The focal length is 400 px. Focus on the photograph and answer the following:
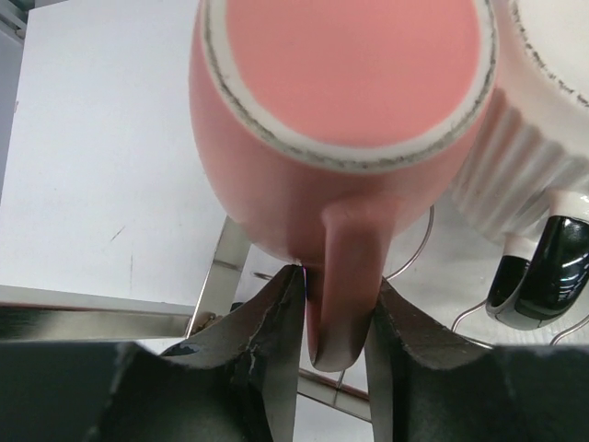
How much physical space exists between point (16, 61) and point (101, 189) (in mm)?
192

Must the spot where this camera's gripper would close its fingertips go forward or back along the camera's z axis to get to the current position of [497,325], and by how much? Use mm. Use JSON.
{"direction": "forward", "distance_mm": 54}

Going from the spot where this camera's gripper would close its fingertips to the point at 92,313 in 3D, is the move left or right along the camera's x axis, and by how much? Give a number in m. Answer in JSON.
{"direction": "left", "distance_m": 0.074}

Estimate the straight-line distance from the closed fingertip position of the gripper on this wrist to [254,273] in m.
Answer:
0.12

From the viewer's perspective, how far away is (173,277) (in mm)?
279

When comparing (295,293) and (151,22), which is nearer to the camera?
(295,293)

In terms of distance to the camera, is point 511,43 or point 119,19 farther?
point 119,19

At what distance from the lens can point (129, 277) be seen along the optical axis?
0.956 ft

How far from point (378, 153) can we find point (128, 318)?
0.12 meters

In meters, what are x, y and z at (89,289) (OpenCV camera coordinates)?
(-0.146, 0.049, 0.300)

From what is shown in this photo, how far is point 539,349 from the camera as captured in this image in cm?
3.2

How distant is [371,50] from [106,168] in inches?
12.23

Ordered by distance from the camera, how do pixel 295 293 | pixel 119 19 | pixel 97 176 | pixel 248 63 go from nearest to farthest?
pixel 248 63, pixel 295 293, pixel 97 176, pixel 119 19

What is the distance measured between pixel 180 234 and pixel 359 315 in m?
0.21

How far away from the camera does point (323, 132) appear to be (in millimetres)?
59

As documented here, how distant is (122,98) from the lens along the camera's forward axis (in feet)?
1.13

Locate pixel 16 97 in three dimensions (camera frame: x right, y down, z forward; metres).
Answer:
(-0.259, -0.116, 0.400)

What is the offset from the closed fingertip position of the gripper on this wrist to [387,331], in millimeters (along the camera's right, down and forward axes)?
(6, 3, -65)

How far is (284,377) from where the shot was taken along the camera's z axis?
0.308ft

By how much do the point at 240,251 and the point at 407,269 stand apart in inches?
3.74

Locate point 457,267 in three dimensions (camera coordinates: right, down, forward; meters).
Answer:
(0.093, 0.026, 0.218)

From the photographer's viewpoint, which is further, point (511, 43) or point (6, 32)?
point (6, 32)

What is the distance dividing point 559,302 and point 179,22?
1.160 feet

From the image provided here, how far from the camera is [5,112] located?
0.39m

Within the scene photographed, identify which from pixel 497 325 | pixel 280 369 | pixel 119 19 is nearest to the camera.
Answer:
pixel 280 369

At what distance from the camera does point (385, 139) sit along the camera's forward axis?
59 mm

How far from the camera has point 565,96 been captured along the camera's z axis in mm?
71
